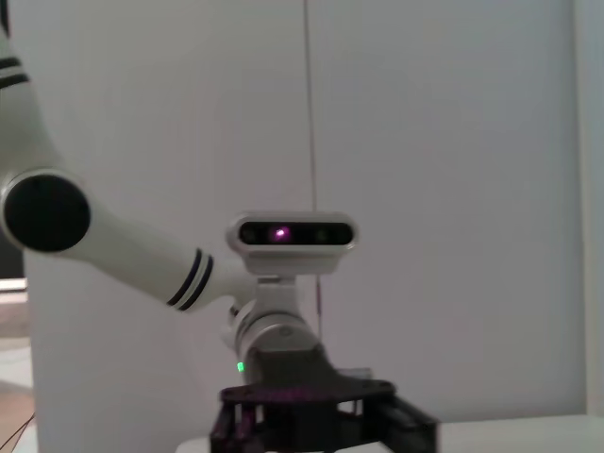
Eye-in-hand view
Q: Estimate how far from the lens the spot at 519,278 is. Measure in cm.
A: 76.5 cm.
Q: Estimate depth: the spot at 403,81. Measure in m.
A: 0.735 m.
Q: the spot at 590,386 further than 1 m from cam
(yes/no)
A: No.
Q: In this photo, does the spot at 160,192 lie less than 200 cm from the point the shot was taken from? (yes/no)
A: Yes.
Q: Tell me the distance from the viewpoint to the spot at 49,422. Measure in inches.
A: 28.3 in.
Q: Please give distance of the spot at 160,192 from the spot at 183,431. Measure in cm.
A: 30.4 cm.
